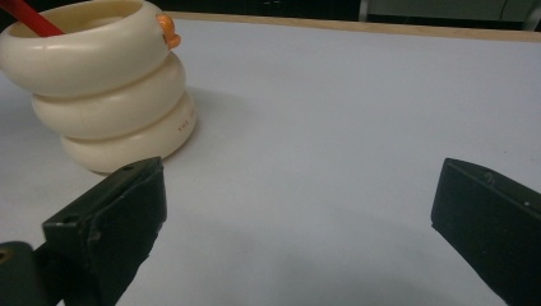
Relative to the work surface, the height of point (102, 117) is 53 millimeters.
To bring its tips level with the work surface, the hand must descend 61 millimeters.
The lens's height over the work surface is 143 millimeters.
